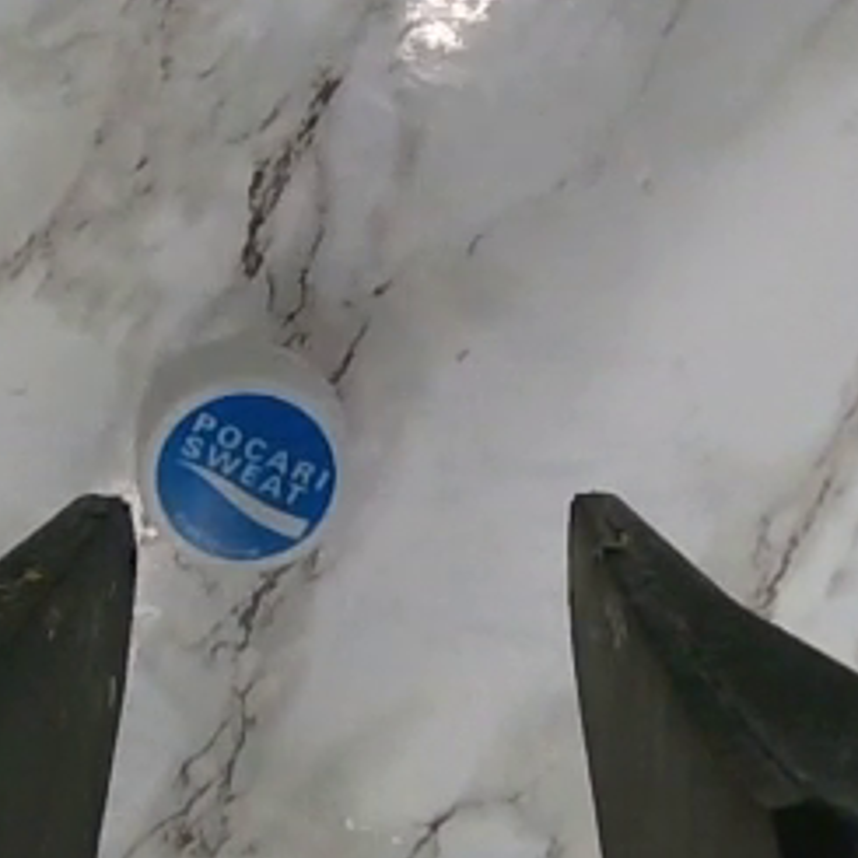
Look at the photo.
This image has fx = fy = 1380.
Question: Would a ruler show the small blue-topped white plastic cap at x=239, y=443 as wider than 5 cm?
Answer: no

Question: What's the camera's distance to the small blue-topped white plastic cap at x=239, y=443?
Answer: Its depth is about 18.6 cm.

